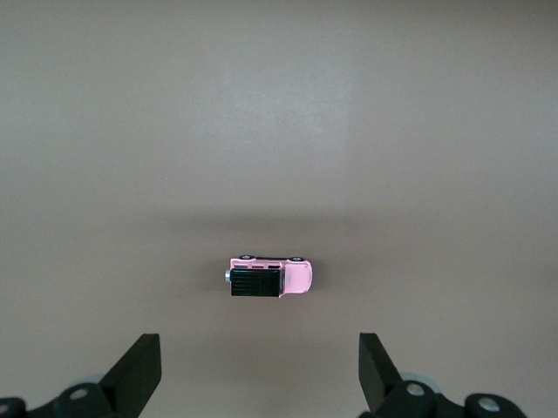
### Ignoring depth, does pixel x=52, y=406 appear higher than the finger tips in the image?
No.

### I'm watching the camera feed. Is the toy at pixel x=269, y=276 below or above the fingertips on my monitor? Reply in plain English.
In the image, the toy at pixel x=269, y=276 is above the fingertips.

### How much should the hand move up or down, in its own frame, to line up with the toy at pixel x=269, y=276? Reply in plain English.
The TCP, moving up or down in the gripper's own frame to center on the toy at pixel x=269, y=276, needs to go 5.7 cm down.

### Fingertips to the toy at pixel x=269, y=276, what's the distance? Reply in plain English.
Distance from the claw tips to the toy at pixel x=269, y=276 is estimated at 32.3 cm.

